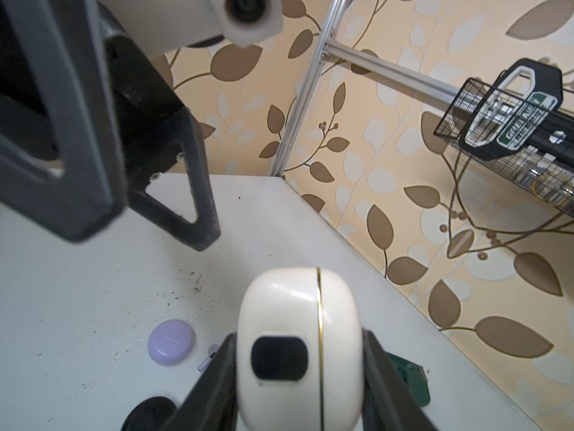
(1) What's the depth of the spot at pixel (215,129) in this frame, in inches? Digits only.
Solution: 28
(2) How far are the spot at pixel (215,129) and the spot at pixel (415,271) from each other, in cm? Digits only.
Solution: 65
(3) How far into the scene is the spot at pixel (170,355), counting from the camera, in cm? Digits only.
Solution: 29
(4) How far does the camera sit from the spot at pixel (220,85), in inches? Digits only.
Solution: 25
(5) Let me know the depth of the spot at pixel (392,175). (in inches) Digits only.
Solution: 24
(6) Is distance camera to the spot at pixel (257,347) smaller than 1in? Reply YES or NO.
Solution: NO.
